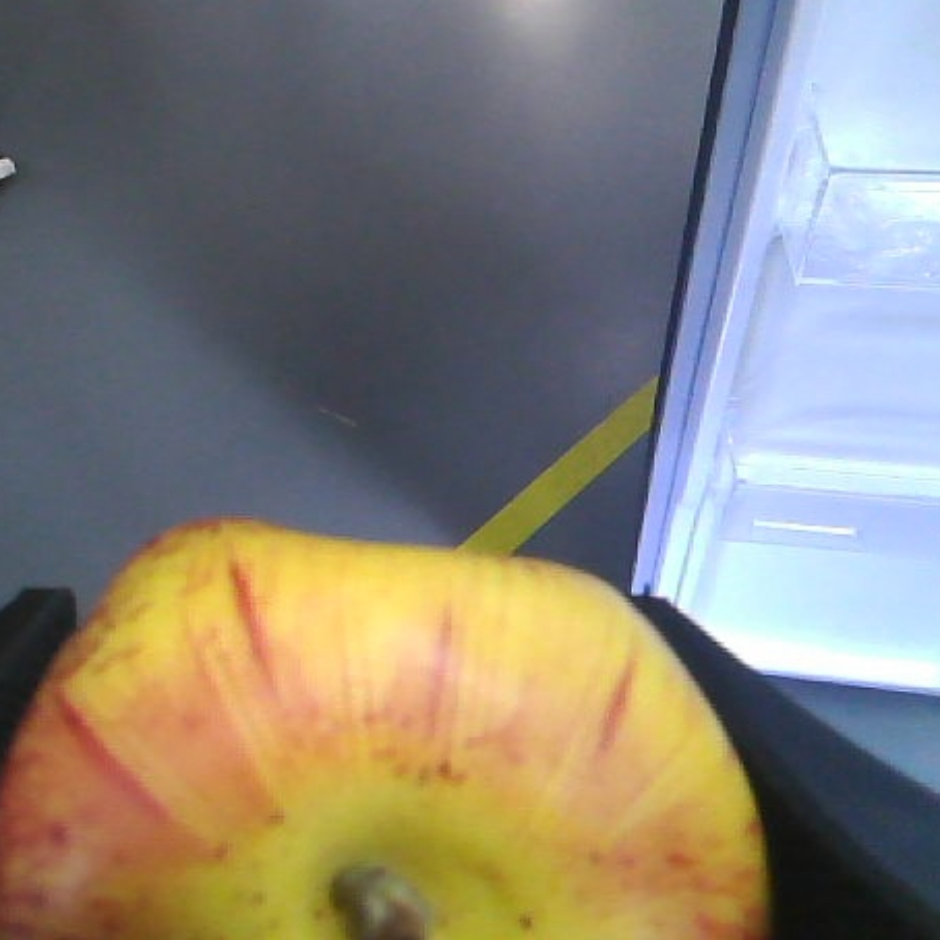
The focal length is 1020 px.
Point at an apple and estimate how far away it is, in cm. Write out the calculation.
Location: (299, 733)
Opposite edges: (19, 729), (721, 729)
Apparent span = 721 - 19 = 702 px
Real span ≈ 5.9 cm
Depth = focal length × real span / apparent span = 1020 × 5.9 / 702 = 8.6 cm
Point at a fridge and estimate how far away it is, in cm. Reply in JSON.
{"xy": [829, 524], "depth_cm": 80.5}
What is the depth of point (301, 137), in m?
1.962
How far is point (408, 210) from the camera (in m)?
1.778
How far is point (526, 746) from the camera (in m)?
0.082
